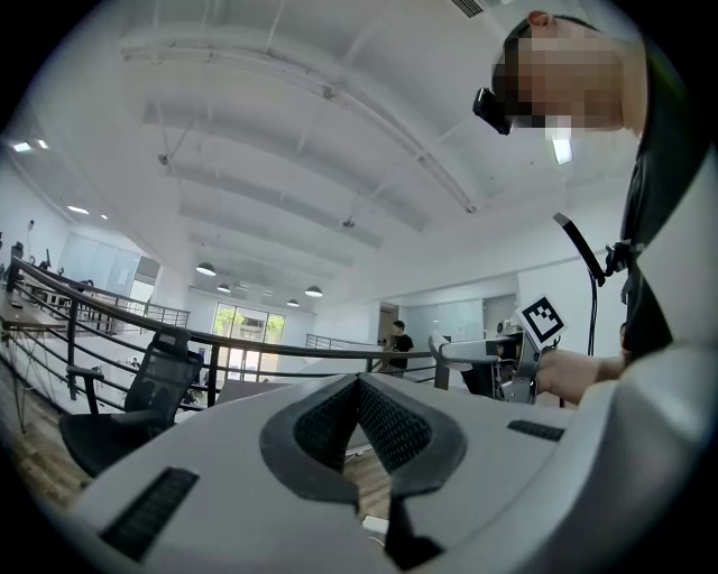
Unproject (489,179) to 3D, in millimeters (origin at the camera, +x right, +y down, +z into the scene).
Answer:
(2108, -1775, 2051)

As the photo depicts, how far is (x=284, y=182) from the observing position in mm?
3022

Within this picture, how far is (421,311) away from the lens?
581.2 centimetres

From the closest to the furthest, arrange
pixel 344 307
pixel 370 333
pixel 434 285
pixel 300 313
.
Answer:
pixel 434 285 < pixel 370 333 < pixel 344 307 < pixel 300 313

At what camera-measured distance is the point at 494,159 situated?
171.6cm

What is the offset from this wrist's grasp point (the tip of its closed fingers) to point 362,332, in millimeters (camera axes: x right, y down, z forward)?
(115, 1349, 5302)

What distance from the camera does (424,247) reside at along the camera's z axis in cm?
378.5

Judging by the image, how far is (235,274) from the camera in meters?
6.691

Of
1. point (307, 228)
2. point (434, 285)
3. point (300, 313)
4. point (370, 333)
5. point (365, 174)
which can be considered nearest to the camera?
point (365, 174)

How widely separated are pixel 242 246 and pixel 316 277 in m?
3.131

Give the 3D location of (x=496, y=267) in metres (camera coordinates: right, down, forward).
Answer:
(2.311, -0.374, 2.389)

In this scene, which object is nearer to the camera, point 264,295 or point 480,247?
point 480,247

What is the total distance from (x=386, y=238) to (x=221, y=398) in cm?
476.5

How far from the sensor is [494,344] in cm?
18.5

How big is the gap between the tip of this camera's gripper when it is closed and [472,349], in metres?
0.175

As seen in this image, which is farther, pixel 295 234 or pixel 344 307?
pixel 344 307

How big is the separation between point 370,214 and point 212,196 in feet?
13.409

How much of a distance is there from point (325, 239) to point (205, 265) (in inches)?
135.94

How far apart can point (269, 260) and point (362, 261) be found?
3470mm

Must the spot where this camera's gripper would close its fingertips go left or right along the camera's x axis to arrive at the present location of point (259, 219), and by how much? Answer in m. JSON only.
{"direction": "left", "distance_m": 2.801}

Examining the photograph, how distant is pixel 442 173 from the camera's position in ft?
6.880

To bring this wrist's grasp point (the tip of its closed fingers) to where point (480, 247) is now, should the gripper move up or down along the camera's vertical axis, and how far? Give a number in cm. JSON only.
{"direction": "up", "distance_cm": 83.0}

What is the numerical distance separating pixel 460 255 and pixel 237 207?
548.7 cm

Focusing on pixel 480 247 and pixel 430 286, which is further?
pixel 430 286

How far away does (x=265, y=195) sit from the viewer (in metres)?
3.320

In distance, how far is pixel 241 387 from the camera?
0.802m

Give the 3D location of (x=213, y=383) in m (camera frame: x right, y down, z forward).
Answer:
(-1.095, 0.714, 0.944)
